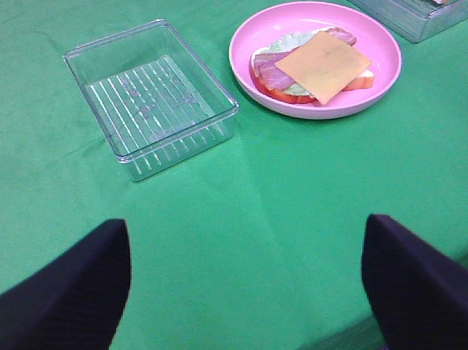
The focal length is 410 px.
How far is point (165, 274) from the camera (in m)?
0.367
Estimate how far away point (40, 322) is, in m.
0.070
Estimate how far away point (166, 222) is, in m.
0.401
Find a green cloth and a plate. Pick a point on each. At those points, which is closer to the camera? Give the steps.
Green cloth: pixel (247, 231), depth ~ 39.3 cm
Plate: pixel (290, 17), depth ~ 58.3 cm
Compare the depths: 39.3 < 58.3
Answer: green cloth
